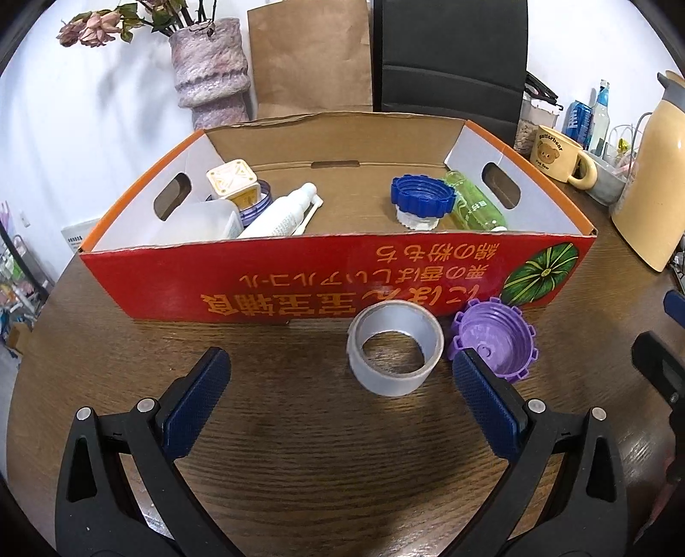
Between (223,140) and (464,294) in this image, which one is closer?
(464,294)

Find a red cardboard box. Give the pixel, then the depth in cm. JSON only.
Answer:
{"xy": [300, 283], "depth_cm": 12.1}

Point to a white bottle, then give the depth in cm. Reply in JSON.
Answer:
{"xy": [283, 214], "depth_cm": 18.7}

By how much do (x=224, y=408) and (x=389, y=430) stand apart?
85 mm

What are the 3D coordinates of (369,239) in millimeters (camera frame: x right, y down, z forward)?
(11, -12, 102)

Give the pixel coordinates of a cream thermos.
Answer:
[655, 180]

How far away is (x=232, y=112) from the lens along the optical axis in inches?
14.06

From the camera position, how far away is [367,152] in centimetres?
29.2

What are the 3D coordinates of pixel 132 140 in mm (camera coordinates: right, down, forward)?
(-504, -317, 430)

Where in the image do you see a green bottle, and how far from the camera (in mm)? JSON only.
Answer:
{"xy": [473, 204], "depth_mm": 192}

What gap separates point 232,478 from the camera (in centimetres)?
9.0

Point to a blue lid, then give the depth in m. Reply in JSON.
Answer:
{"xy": [422, 193], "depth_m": 0.199}

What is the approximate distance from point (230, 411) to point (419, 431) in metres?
0.096

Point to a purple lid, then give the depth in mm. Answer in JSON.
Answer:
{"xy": [497, 339], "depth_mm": 131}

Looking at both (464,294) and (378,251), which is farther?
(464,294)

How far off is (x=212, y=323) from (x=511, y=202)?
0.815 ft

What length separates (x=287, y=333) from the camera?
14.9cm

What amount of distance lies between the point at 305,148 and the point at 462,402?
29.4cm

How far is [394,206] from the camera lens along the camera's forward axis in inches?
9.38

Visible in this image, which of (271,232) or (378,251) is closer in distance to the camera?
(378,251)

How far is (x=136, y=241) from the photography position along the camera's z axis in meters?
0.152

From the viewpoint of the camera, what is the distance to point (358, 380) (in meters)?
0.125

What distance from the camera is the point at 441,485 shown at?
0.283ft
